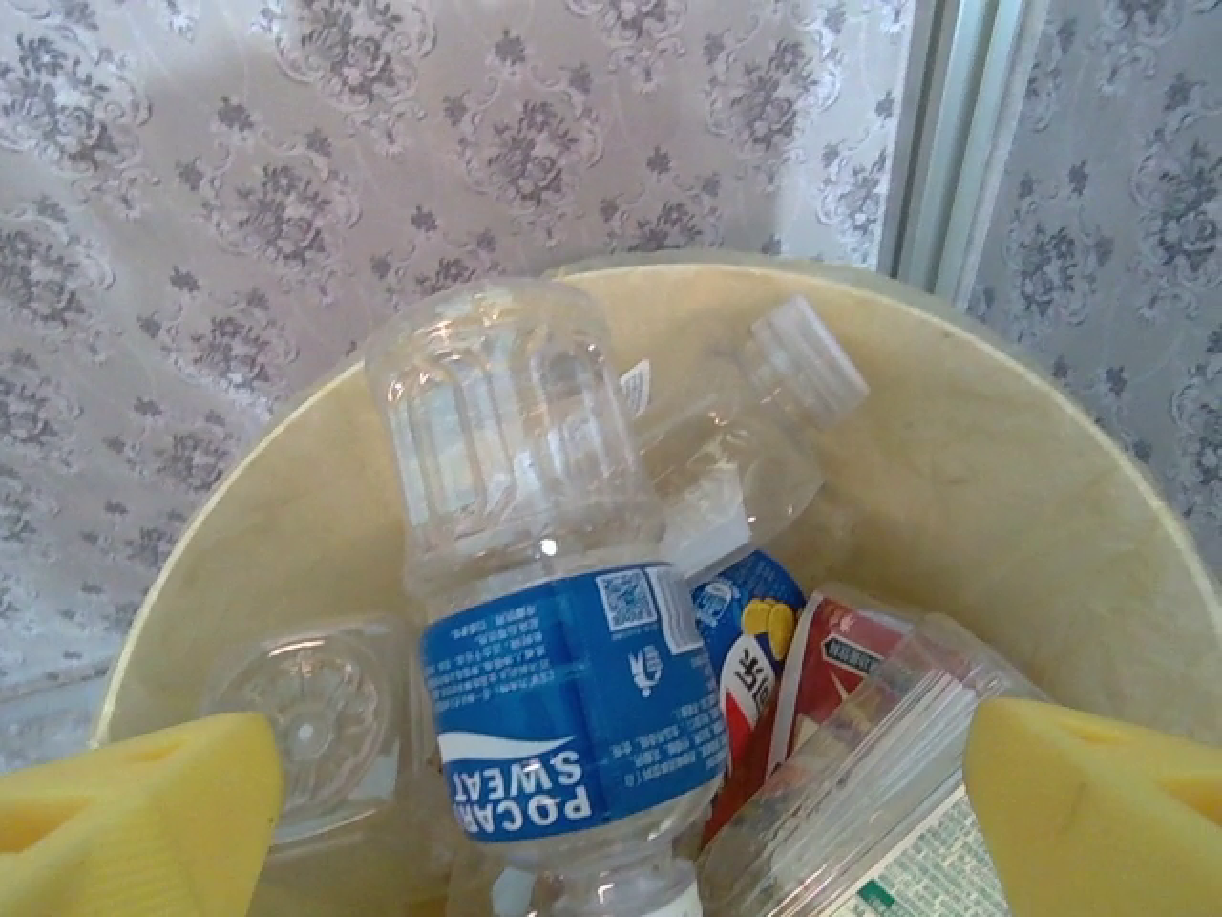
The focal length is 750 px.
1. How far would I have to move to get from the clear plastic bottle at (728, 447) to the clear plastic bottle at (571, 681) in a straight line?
approx. 10.4 cm
